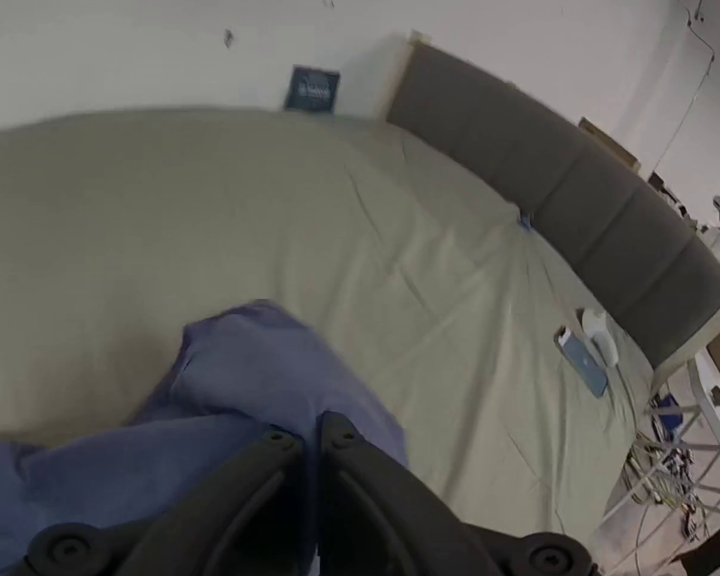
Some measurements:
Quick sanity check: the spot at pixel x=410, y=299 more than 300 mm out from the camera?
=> yep
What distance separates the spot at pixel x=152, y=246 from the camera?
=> ~352 mm
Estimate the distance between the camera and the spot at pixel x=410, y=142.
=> ~917 mm
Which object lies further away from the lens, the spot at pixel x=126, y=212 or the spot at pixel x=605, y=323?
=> the spot at pixel x=605, y=323
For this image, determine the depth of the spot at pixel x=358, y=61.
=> ~974 mm
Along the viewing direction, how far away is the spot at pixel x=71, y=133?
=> ~443 mm
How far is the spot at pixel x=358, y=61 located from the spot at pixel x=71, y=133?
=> ~897 mm
